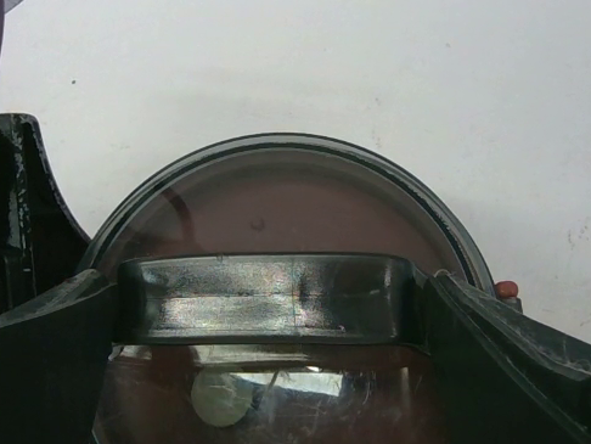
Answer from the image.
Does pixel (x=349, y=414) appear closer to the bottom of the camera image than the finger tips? Yes.
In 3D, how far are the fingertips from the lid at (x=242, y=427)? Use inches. 1.7 inches.
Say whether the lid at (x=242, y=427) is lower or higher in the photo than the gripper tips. Lower.
